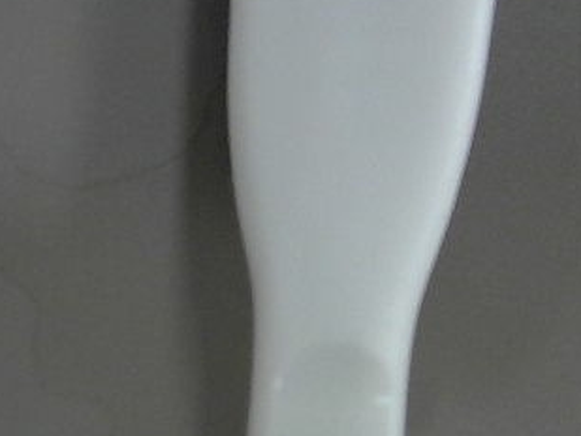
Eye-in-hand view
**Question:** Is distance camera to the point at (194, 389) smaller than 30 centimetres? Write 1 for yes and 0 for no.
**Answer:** 1

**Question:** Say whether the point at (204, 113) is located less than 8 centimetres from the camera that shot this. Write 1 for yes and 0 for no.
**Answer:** 0

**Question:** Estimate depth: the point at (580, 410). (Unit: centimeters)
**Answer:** 19.7 centimetres

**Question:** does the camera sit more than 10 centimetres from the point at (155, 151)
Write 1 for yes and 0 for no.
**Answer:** 1

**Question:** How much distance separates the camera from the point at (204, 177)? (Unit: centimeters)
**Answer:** 18.2 centimetres

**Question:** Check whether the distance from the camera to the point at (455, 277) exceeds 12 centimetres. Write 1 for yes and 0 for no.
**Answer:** 1

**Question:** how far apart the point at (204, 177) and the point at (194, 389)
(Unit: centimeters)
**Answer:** 4.7 centimetres

